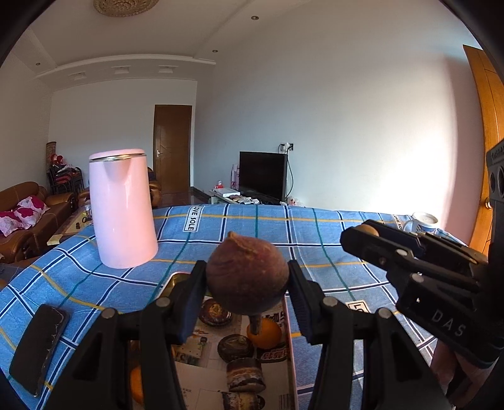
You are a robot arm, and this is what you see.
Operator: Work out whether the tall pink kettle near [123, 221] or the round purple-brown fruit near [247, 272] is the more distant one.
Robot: tall pink kettle
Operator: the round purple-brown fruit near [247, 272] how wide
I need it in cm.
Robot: 4.3
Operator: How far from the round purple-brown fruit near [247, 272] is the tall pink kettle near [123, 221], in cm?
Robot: 29.5
